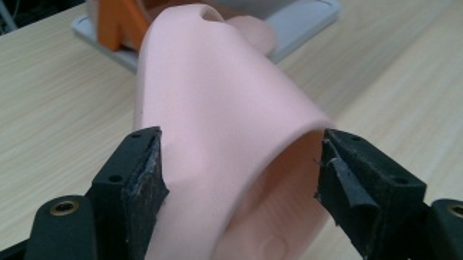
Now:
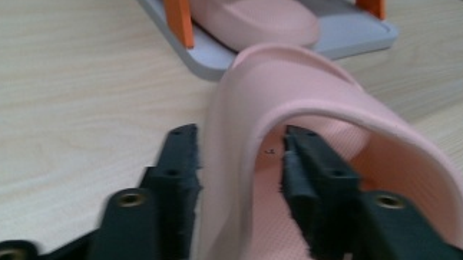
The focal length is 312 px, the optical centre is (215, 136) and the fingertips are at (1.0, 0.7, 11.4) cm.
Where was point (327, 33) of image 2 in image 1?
[280, 30]
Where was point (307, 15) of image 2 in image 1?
[259, 23]
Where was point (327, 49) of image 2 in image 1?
[286, 45]
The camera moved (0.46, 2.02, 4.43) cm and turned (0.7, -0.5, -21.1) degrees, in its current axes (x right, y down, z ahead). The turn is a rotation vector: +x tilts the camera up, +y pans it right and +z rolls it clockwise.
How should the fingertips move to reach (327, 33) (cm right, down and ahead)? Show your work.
Match in image 1: (280, 30)
Lens distortion: small
Corrected for the turn = (280, 30) rotated by (-0.7, 0.5, 21.1) degrees = (316, 65)
Disparity in y = 65 - 33 = 32 px
Pixels from centre = 65 - 136 = -71 px
Depth = (focal length × move down - pixels from centre × move ahead) / disparity = (312 × 2.02 - (-71) × 4.43) / 32 = (630.24 - (-314.53)) / 32 = 944.77 / 32 = 29.5 cm
Right of the camera = (x - centre x) × depth / focal length = (327 - 215) × 29.5 / 312 = 10.6 cm
Down from the camera = (y - centre y) × depth / focal length = (33 - 136) × 29.5 / 312 = -9.7 cm
Offset = (right, down, depth) - fingertips = (10.6, -9.7, 29.5) - (1.0, 0.7, 11.4) = (9.6, -10.4, 18.1) cm
Is that point where the fingertips would close? no
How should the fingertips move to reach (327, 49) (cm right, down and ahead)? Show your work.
Match in image 1: (286, 45)
Lens distortion: small
Corrected for the turn = (286, 45) rotated by (-0.7, 0.5, 21.1) degrees = (316, 81)
Disparity in y = 81 - 49 = 32 px
Pixels from centre = 81 - 136 = -55 px
Depth = (focal length × move down - pixels from centre × move ahead) / disparity = (312 × 2.02 - (-55) × 4.43) / 32 = (630.24 - (-243.65)) / 32 = 873.89 / 32 = 27.3 cm
Right of the camera = (x - centre x) × depth / focal length = (327 - 215) × 27.3 / 312 = 9.8 cm
Down from the camera = (y - centre y) × depth / focal length = (49 - 136) × 27.3 / 312 = -7.6 cm
Offset = (right, down, depth) - fingertips = (9.8, -7.6, 27.3) - (1.0, 0.7, 11.4) = (8.8, -8.3, 15.9) cm
Is that point where the fingertips would close? no
